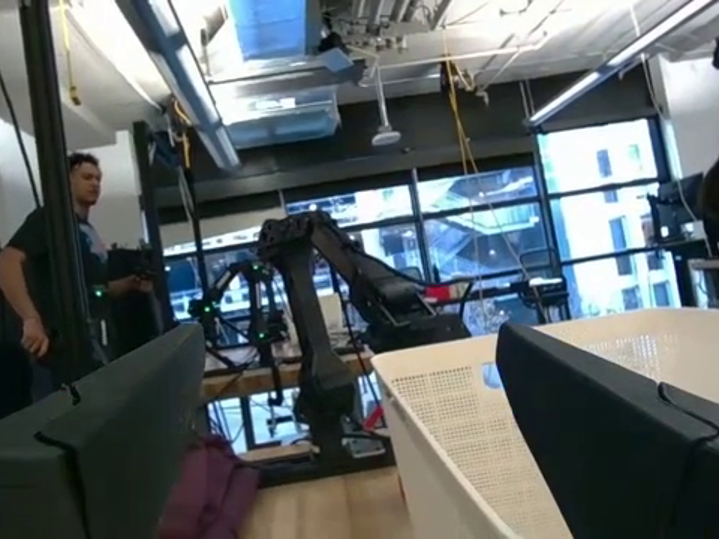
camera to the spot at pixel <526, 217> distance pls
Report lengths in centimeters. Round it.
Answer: 500cm
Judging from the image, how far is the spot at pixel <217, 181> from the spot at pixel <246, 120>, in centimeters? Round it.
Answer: 74cm
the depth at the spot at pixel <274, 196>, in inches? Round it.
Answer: 191in
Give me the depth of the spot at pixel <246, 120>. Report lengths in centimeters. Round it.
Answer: 441cm
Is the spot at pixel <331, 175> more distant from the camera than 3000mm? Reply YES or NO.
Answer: YES
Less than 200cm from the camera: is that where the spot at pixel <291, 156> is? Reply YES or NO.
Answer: NO
